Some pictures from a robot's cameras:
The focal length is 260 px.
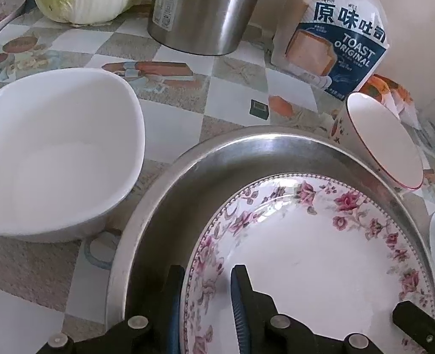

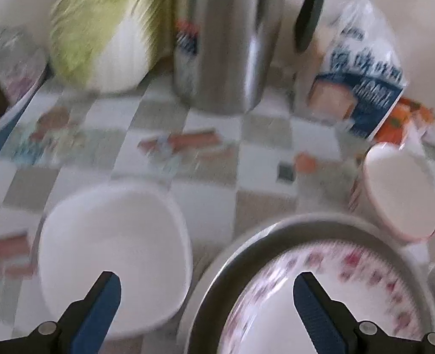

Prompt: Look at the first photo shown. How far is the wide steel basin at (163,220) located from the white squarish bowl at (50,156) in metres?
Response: About 0.123 m

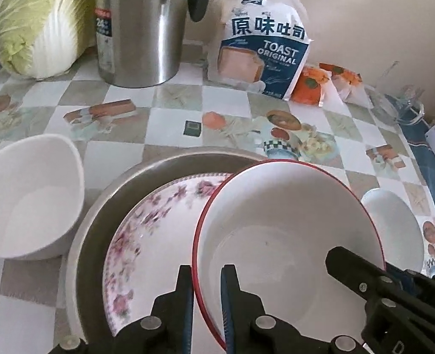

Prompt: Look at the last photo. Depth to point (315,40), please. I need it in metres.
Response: About 0.443 m

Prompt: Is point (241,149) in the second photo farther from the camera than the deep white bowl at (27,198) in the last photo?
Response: Yes

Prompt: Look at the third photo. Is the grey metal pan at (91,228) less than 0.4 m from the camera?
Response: Yes

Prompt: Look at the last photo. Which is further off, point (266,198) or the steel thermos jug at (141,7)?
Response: The steel thermos jug at (141,7)

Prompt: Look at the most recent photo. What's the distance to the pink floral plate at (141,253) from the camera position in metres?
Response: About 0.185 m

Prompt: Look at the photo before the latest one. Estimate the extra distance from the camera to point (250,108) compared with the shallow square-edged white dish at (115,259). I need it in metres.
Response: About 0.121 m

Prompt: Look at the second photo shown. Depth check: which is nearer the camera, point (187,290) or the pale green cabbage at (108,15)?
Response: Point (187,290)

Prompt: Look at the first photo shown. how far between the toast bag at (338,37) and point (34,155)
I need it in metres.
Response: About 0.335 m

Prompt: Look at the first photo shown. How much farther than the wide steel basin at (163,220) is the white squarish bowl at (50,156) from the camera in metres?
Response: About 0.054 m

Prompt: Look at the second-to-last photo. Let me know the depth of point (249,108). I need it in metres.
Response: About 0.331 m

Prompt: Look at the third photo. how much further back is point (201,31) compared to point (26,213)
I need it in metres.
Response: About 0.216 m

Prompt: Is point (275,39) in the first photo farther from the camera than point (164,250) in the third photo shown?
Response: Yes

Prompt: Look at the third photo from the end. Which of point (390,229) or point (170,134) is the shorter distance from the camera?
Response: Point (390,229)

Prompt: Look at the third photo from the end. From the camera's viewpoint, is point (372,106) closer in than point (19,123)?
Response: No

